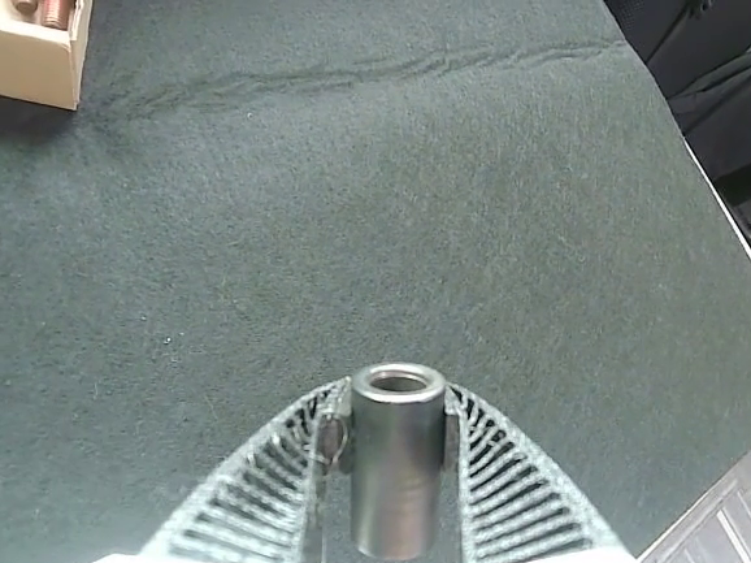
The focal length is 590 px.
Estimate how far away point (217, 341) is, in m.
0.26
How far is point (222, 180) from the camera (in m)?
0.28
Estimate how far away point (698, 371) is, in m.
0.40
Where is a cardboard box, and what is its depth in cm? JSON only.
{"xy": [39, 59], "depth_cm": 23.5}
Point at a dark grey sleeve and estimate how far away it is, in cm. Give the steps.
Position in the image: (396, 468)
Endpoints: (392, 560), (400, 363)
Apparent span = √((400 - 392)² + (560 - 363)²) = 197 px
True span ≈ 4.3 cm
Depth = focal length × true span / apparent span = 590 × 4.3 / 197 = 12.9 cm
